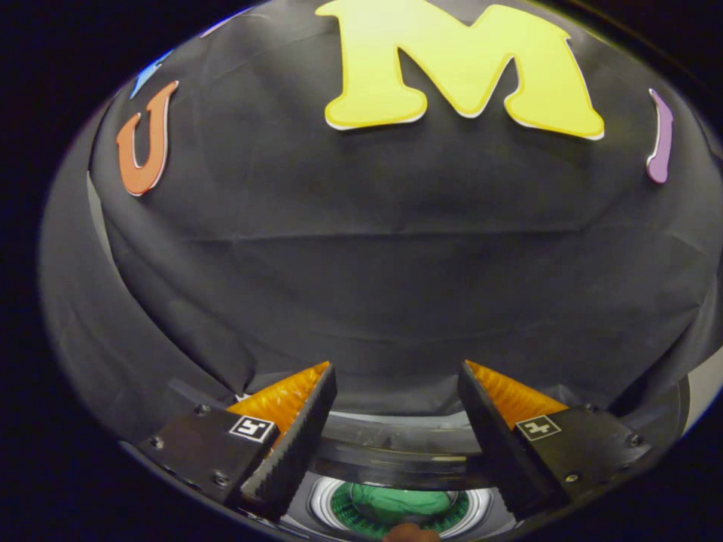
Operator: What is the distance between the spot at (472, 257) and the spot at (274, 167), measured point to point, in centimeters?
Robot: 32.9
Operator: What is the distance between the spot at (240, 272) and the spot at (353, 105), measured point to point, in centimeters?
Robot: 38.4
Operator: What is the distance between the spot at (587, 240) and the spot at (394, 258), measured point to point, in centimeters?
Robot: 33.8
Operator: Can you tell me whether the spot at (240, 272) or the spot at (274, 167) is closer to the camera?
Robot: spot at (274, 167)
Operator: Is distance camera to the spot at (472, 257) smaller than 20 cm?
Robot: no
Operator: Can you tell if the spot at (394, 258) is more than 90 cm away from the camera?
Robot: no
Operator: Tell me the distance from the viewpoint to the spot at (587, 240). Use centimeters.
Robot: 26.7
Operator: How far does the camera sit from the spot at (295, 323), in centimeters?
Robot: 47.8
